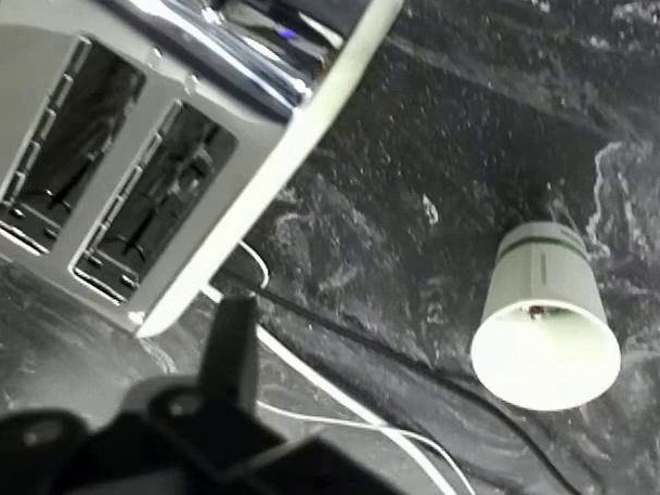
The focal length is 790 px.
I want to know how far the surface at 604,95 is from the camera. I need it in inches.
19.7 in
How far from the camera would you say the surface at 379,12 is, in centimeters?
44.9 cm
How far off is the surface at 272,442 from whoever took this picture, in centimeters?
10.5 cm
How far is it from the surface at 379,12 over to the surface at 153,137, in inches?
6.2 in
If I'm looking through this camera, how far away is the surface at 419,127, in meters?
0.537 m
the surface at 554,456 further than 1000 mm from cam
no
